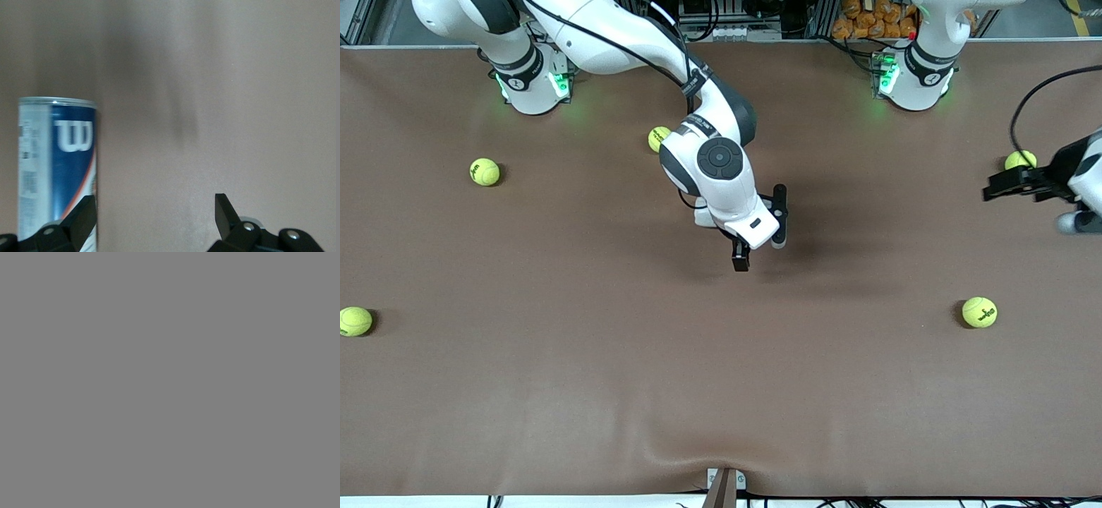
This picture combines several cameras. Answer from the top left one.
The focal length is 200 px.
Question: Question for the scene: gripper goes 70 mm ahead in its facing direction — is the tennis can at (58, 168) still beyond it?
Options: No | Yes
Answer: No

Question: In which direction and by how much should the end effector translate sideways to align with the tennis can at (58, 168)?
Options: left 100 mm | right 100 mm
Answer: left 100 mm

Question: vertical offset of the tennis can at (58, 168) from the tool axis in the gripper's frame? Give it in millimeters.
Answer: Up 14 mm.

